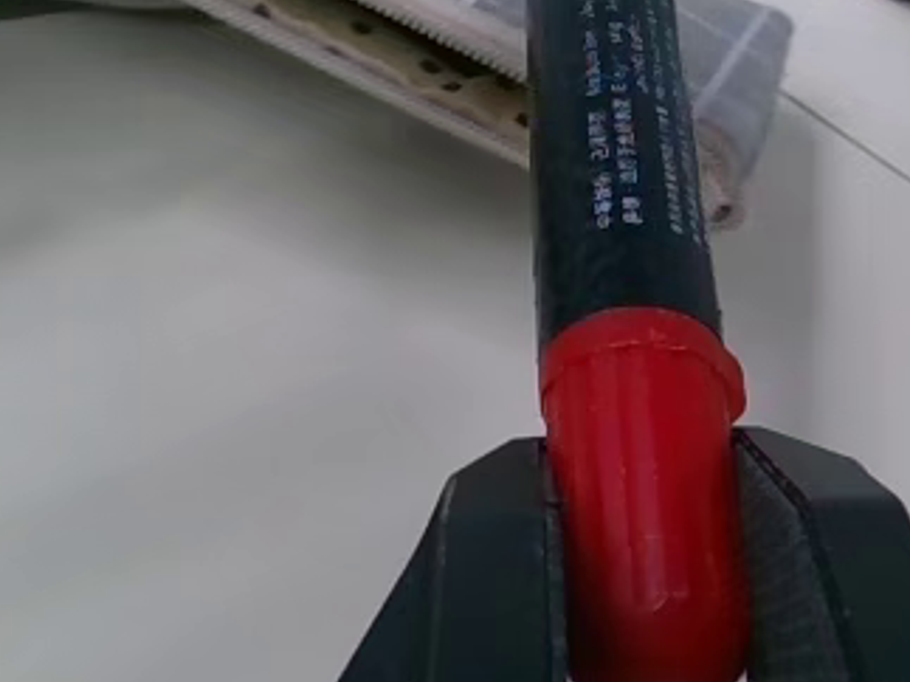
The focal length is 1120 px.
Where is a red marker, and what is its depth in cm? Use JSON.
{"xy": [643, 395], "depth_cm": 9.5}
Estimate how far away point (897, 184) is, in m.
0.284
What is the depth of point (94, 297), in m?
0.190
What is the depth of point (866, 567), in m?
0.072
